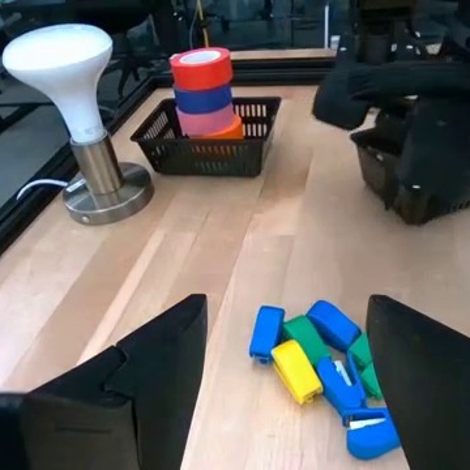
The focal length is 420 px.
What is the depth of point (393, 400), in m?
0.090
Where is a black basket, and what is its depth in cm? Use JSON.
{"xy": [180, 156], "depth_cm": 47.7}
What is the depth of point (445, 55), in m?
0.262
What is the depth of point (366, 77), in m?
0.284
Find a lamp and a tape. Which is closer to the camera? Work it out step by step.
Lamp: pixel (55, 58), depth ≈ 35.4 cm
Tape: pixel (200, 65), depth ≈ 42.0 cm
Comparison: 35.4 < 42.0
Closer to the camera: lamp
